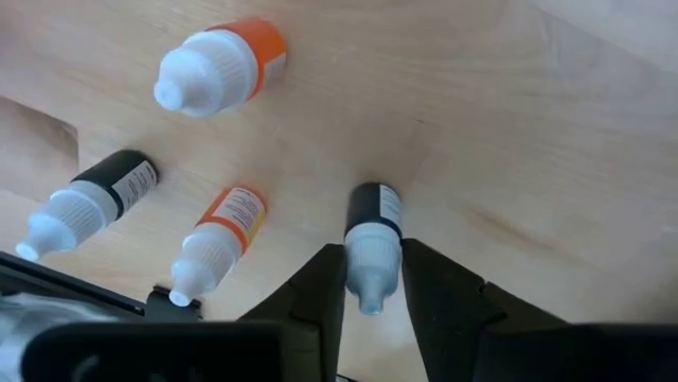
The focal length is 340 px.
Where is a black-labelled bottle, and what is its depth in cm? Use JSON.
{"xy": [372, 212], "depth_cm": 10.6}
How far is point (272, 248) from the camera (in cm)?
14.4
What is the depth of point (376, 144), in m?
0.113
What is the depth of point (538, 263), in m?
0.130
